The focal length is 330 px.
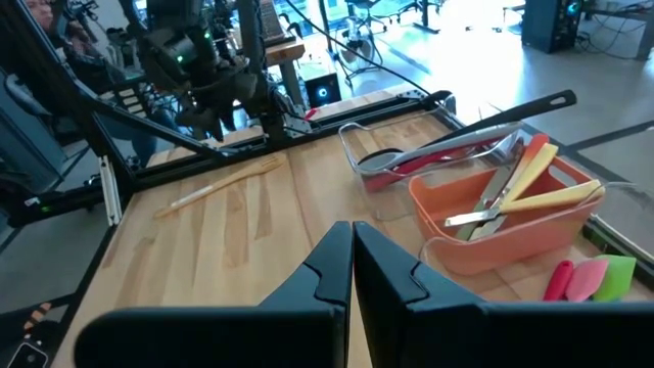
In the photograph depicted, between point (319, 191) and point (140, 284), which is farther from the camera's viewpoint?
point (319, 191)

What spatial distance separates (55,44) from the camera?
2.004 ft

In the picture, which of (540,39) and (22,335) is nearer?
(22,335)

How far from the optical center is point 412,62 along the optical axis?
3525 millimetres

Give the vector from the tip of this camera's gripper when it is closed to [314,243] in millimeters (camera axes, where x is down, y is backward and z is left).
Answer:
(74, -410, 28)

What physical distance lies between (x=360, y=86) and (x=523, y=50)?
5.333 ft

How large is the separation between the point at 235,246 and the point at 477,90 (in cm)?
270.4

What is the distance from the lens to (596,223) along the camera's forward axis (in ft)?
1.39

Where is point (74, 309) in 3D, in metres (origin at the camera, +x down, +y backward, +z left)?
(0.193, -0.510, 0.388)

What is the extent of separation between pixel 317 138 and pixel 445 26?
13.409 feet

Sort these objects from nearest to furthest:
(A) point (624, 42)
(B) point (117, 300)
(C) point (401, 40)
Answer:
(B) point (117, 300) → (A) point (624, 42) → (C) point (401, 40)

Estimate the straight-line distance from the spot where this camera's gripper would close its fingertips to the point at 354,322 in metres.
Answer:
0.33

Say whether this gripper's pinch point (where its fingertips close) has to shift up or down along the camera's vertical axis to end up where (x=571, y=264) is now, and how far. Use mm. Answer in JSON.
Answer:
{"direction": "down", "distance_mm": 75}

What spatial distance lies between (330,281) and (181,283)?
1.673ft

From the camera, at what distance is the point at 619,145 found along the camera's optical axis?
6.159ft

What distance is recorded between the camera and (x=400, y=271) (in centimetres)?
7.2

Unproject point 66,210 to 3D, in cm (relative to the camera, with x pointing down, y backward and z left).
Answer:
(6.0, -76.5, 59.9)

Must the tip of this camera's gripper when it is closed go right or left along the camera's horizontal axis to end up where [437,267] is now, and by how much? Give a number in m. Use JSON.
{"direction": "right", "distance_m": 0.137}

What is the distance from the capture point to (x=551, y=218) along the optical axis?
36.6cm

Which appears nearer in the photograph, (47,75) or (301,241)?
(301,241)

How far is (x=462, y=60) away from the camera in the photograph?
10.779 feet

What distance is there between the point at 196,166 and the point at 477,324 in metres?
0.80

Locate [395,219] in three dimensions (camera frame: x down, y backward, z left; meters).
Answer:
(0.056, -0.528, -0.111)

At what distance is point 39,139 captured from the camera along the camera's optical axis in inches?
120.89

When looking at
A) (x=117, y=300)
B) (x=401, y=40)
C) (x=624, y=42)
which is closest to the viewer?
(x=117, y=300)

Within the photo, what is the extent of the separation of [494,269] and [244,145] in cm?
60.2

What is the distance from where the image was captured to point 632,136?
6.290 ft
